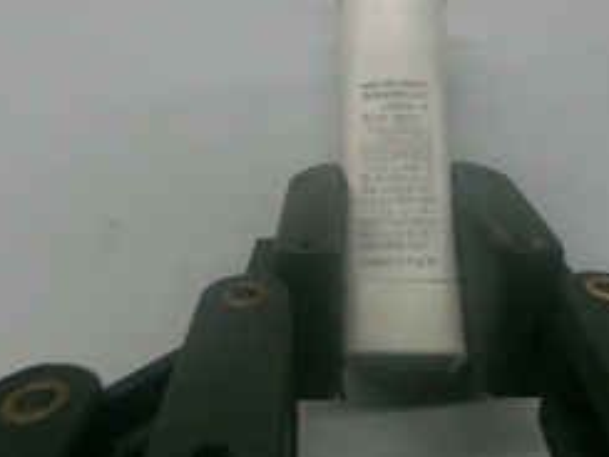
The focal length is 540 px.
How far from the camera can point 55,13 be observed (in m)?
0.157

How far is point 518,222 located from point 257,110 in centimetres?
7.6

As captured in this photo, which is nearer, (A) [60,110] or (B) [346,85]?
(B) [346,85]

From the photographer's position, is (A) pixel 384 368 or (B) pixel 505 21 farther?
(B) pixel 505 21

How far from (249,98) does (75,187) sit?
45mm

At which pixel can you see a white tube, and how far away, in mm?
(396, 127), 88 mm

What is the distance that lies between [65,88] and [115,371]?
0.077 metres

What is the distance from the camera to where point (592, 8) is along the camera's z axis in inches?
5.30

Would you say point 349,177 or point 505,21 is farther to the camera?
point 505,21

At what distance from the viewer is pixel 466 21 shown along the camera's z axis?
13.8cm

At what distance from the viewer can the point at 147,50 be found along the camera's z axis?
0.479 feet

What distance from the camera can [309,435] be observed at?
0.096 m

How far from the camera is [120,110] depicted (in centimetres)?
13.7

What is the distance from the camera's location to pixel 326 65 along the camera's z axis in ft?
0.445

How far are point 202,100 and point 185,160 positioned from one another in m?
0.018

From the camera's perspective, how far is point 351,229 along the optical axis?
8.6 centimetres

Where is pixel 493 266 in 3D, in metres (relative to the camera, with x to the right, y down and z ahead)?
(0.026, 0.005, 0.071)

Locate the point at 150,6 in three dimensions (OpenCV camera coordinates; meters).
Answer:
(-0.043, -0.063, 0.154)
